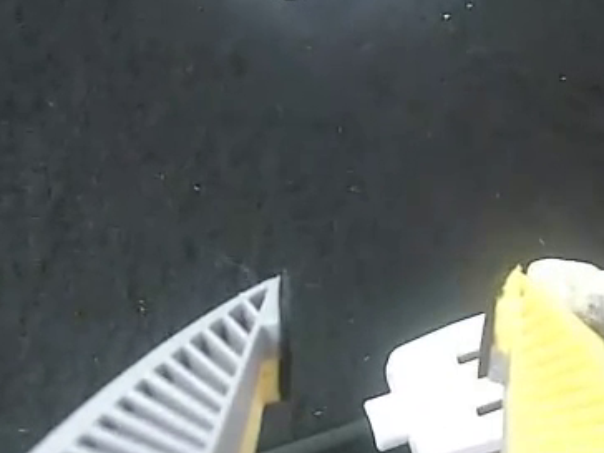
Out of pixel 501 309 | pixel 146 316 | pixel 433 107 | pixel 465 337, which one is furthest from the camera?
pixel 433 107

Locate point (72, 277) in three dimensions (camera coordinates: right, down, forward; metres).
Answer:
(-0.060, 0.013, 0.204)

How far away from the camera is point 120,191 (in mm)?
214

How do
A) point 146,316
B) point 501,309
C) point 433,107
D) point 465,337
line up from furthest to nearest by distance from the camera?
point 433,107 > point 146,316 > point 465,337 > point 501,309

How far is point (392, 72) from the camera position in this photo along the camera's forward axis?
22.6 centimetres

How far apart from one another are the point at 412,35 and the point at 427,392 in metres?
0.114

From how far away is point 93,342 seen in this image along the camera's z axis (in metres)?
0.197

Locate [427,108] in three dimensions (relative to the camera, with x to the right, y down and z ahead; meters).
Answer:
(0.037, -0.035, 0.221)

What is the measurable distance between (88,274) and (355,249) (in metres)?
0.070

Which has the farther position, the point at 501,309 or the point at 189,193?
the point at 189,193

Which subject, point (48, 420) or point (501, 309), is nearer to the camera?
point (501, 309)

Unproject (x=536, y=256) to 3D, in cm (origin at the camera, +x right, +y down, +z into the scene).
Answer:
(6.3, 0.8, 20.1)

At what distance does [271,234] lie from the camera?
8.14 inches

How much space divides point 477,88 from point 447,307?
0.070 meters

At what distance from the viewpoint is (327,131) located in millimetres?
219

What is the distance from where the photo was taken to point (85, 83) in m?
0.229

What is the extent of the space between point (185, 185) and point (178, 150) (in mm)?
12

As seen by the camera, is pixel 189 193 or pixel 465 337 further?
pixel 189 193

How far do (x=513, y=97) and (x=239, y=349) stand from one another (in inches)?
5.67

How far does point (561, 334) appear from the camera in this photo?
10.3 cm

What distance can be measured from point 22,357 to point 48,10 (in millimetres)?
109

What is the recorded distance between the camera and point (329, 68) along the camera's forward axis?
22.8 centimetres

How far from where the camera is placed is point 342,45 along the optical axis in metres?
0.231
